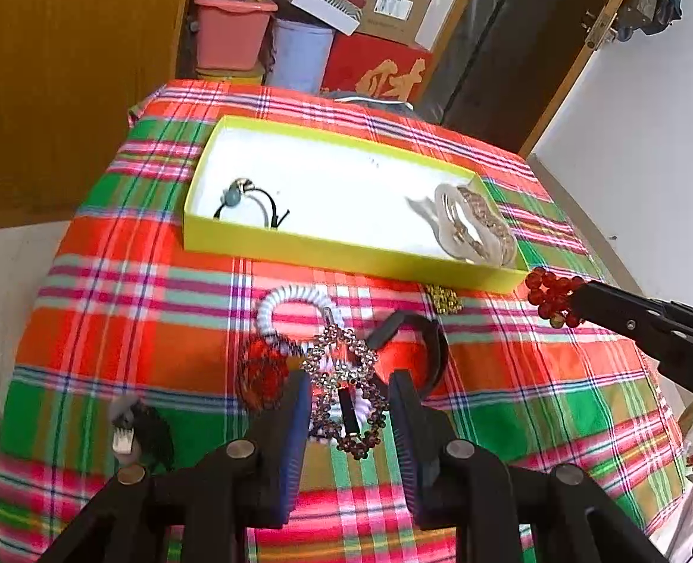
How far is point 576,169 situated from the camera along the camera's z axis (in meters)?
1.682

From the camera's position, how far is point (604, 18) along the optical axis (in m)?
0.732

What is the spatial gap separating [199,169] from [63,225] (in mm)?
830

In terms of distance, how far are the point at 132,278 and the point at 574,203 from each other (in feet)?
6.911

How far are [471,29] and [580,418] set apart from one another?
73.70 inches

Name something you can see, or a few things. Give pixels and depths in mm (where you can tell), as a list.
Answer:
- black clip [141, 429]: 148 mm
- red bead bracelet [549, 290]
- black headband [415, 343]: 248 mm
- black hair tie [252, 203]
- rhinestone hair clip [347, 385]: 121 mm
- yellow-walled box [338, 255]: 251 mm

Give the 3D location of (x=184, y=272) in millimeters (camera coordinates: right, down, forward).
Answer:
(-107, -6, 225)

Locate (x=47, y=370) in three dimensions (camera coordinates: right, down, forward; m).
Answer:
(-0.171, 0.050, 0.152)

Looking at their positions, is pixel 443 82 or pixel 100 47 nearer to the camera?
pixel 100 47

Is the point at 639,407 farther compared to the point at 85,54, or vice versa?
the point at 85,54

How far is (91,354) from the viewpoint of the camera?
0.170 meters

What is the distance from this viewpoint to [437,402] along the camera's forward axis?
0.223 m

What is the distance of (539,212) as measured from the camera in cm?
45.4

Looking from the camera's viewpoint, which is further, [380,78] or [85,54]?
[380,78]

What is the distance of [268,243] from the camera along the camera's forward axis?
23.5 centimetres

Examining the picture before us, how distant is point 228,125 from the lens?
0.313 meters

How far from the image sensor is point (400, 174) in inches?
14.76

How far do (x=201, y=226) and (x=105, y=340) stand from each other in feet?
0.308
